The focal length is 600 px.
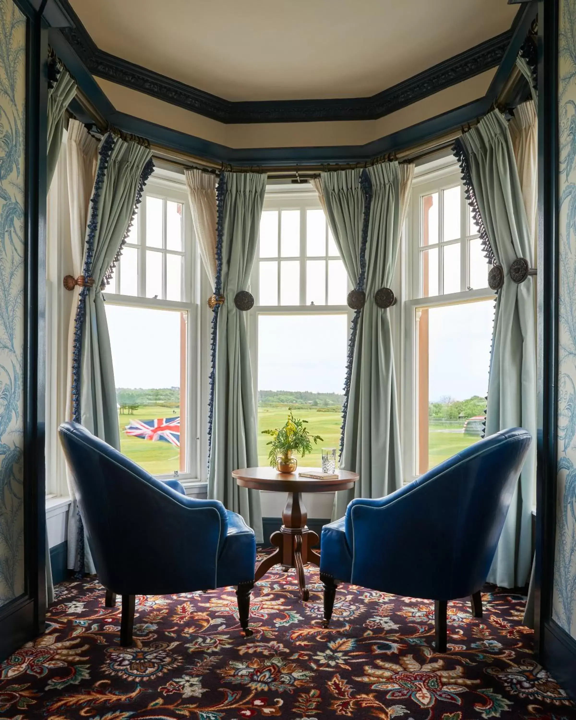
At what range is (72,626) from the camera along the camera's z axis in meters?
2.92

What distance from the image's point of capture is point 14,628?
8.54 feet

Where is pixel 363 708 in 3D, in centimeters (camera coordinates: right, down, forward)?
(28, 127, 217)

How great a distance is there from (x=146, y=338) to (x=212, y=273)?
707mm

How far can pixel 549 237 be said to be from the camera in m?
2.60

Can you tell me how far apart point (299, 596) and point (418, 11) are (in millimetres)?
3492

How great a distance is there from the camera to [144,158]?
4.16 m

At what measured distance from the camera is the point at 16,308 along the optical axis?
2713 mm

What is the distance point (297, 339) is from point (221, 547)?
231cm

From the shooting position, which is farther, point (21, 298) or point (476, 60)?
point (476, 60)

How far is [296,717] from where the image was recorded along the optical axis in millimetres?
2102

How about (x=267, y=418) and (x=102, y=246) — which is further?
(x=267, y=418)

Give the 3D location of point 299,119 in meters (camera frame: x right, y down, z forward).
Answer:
(0.09, -1.89, 4.67)

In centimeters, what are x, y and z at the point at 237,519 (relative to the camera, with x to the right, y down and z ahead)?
(-27, 86, 321)

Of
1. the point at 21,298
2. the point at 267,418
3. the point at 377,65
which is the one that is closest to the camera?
the point at 21,298

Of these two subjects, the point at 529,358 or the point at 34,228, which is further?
the point at 529,358

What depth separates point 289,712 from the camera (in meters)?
2.14

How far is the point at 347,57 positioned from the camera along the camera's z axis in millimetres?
3998

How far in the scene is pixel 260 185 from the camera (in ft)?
15.1

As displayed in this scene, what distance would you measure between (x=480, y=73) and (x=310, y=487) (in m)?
2.89

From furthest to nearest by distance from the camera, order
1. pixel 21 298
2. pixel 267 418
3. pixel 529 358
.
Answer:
pixel 267 418 → pixel 529 358 → pixel 21 298

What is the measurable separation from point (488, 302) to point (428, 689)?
2584 millimetres

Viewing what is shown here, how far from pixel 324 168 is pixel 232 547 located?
9.92ft
